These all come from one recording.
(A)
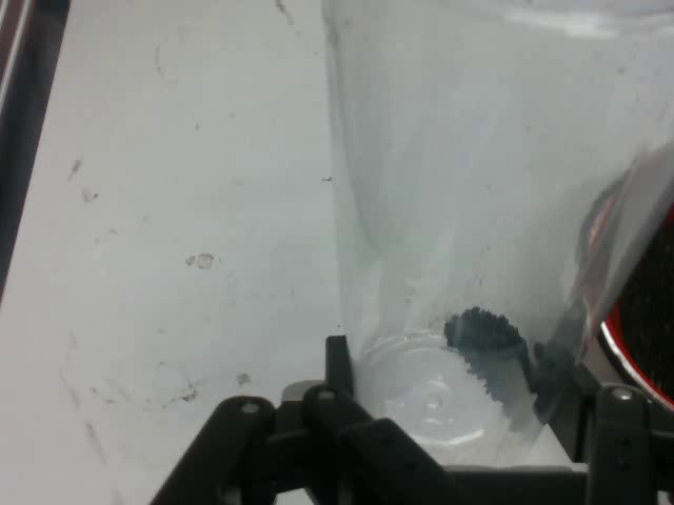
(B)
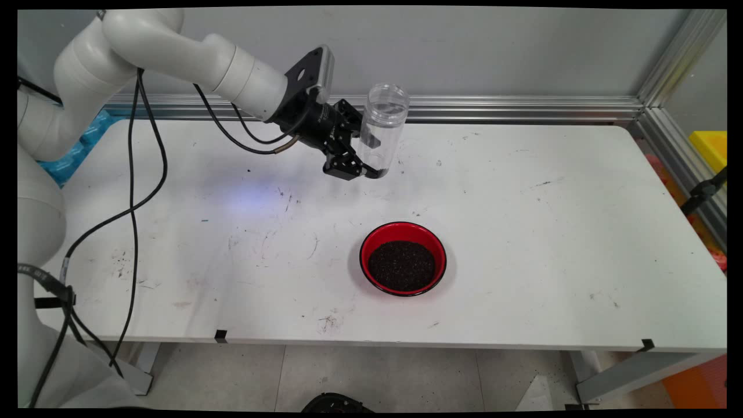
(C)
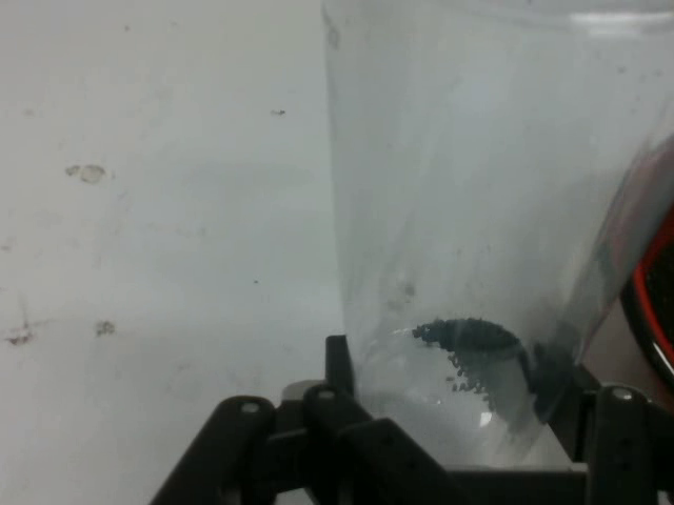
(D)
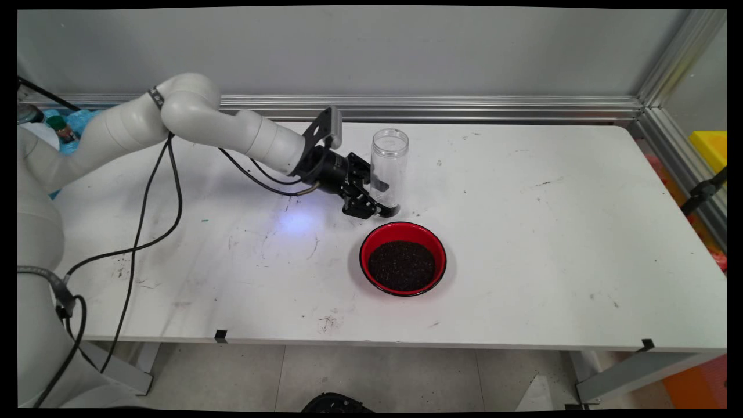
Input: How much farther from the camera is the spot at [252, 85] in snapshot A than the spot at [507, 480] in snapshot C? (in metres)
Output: 0.403 m.
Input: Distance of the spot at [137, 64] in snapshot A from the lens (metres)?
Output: 0.559 m.
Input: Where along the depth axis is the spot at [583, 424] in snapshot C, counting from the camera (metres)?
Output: 0.147 m.
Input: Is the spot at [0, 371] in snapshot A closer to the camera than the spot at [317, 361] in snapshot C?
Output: No.
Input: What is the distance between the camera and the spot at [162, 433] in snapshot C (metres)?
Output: 0.243 m.
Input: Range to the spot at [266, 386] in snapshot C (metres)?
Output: 0.254 m.
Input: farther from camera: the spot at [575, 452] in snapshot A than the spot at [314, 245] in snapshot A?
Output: No.
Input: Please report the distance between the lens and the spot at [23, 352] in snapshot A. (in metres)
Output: 0.434 m.
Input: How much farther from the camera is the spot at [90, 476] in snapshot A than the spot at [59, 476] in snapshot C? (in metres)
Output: 0.144 m.
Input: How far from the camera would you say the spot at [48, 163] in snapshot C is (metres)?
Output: 0.332 m.
